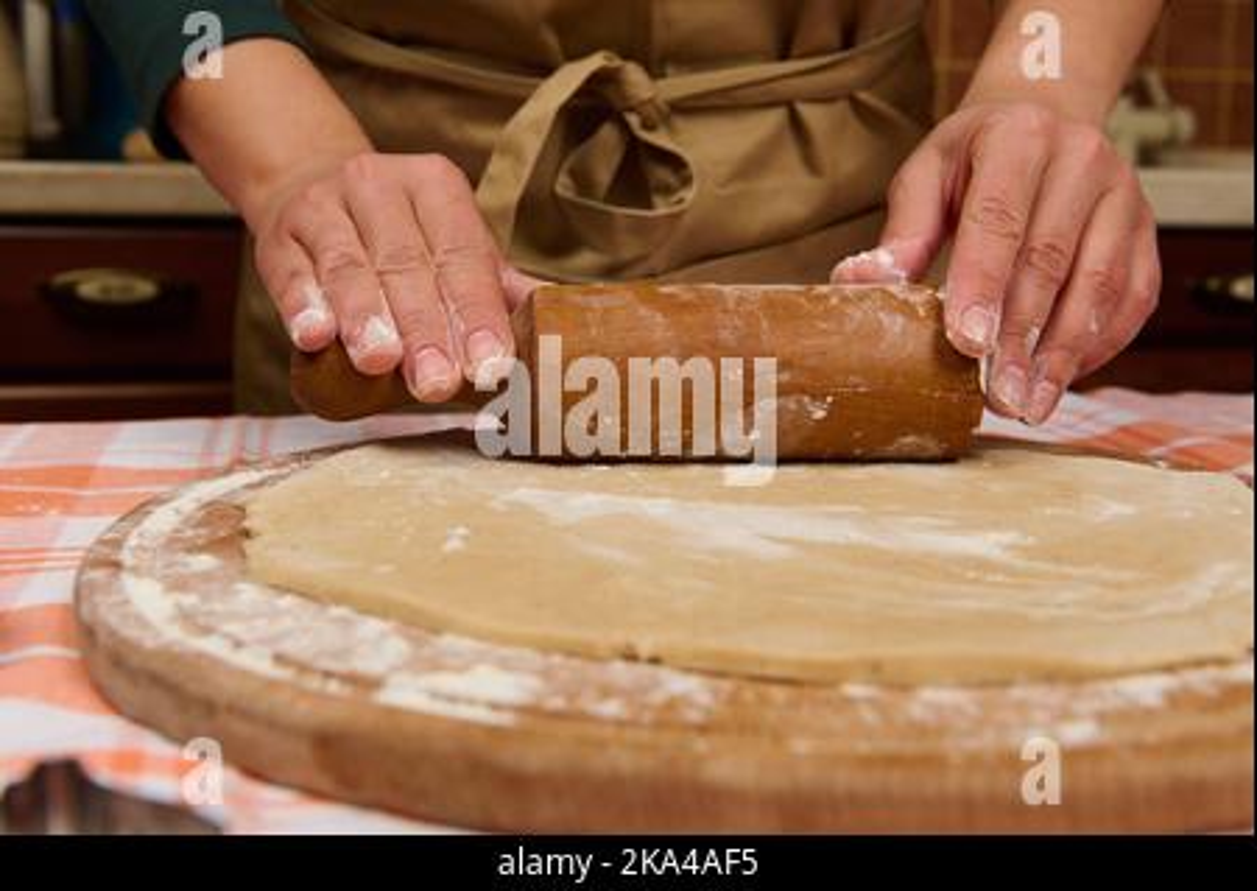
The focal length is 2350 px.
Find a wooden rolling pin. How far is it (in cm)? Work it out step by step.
Pixel: (805, 330)
Opposite edges: (297, 353), (973, 370)
Span in pixels = √((973 − 297)² + (370 − 353)²) = 676 px
Real span ≈ 26.0 cm
Distance from the camera = focal length × real span ÷ span in pixels = 2350 × 26.0 ÷ 676 = 90.4 cm
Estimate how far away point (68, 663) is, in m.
0.754
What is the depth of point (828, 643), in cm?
68.8
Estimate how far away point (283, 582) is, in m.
0.753
